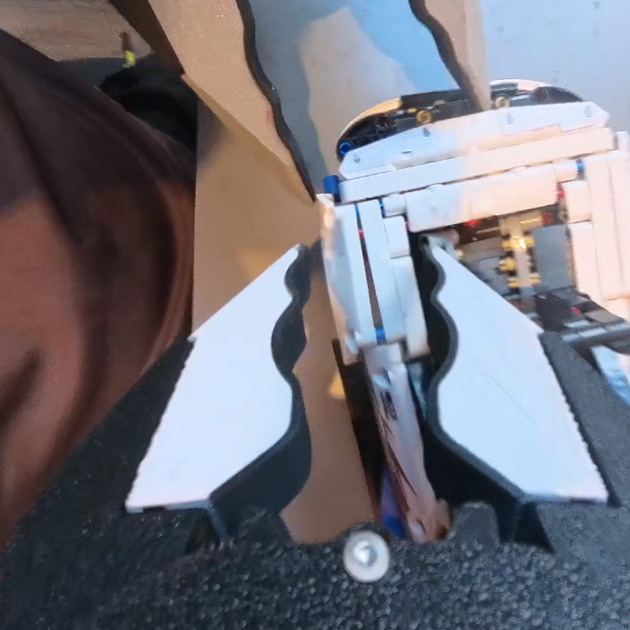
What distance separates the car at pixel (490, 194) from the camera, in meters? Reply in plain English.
The car at pixel (490, 194) is at a depth of 0.145 m.
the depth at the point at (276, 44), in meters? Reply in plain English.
The depth at the point at (276, 44) is 0.222 m.
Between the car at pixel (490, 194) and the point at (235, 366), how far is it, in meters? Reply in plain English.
Taking depth into account, the point at (235, 366) and the car at pixel (490, 194) are 0.114 m apart.
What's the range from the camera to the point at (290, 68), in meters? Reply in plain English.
Along the camera's viewing axis, the point at (290, 68) is 0.222 m out.
